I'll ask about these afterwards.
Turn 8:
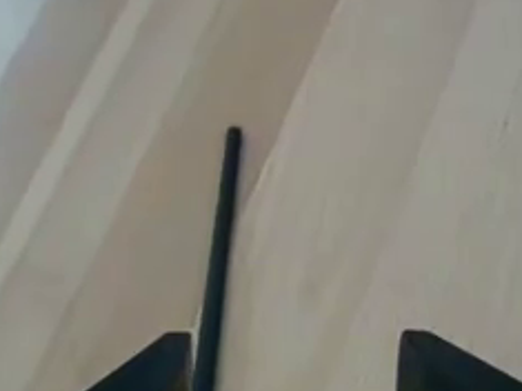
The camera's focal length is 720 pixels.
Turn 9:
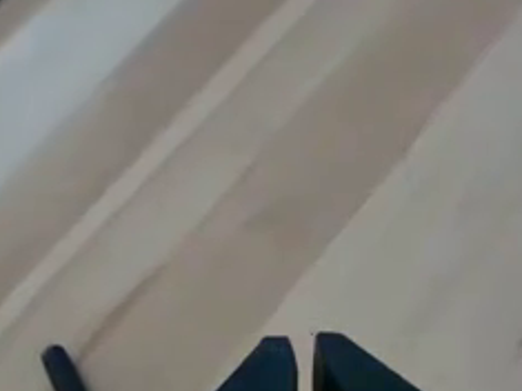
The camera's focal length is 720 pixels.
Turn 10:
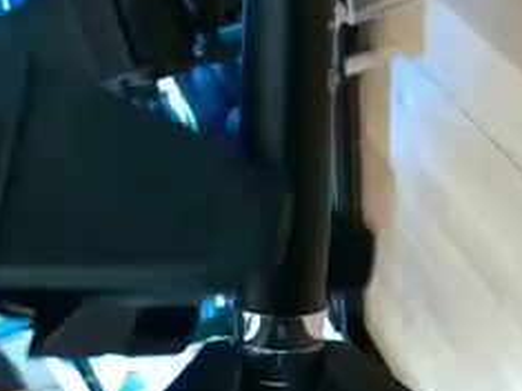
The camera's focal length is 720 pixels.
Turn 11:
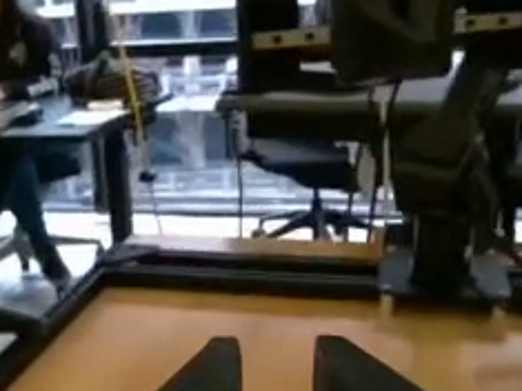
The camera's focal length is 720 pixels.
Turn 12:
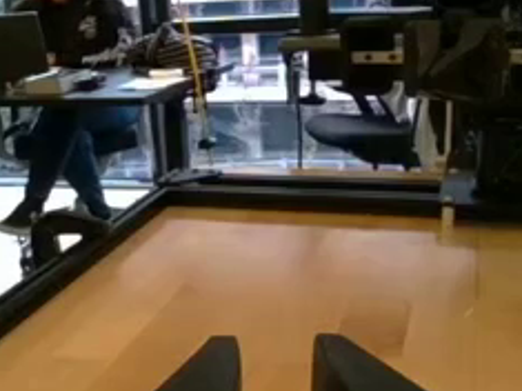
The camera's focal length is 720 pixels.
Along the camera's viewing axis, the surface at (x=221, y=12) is 344 cm out.
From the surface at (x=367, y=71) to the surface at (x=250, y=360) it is 27 cm.
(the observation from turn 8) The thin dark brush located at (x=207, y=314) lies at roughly 22 cm from the camera.
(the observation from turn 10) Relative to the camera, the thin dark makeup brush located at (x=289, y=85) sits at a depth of 9 cm.
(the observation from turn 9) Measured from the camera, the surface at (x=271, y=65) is 33 cm away.
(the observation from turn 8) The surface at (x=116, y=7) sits 31 cm from the camera.
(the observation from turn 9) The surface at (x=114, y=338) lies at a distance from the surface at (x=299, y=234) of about 8 cm.
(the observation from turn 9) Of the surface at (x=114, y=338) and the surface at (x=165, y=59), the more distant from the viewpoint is the surface at (x=165, y=59).
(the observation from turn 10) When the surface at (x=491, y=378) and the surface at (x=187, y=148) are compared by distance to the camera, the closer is the surface at (x=187, y=148).
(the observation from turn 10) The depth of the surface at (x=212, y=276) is 9 cm.
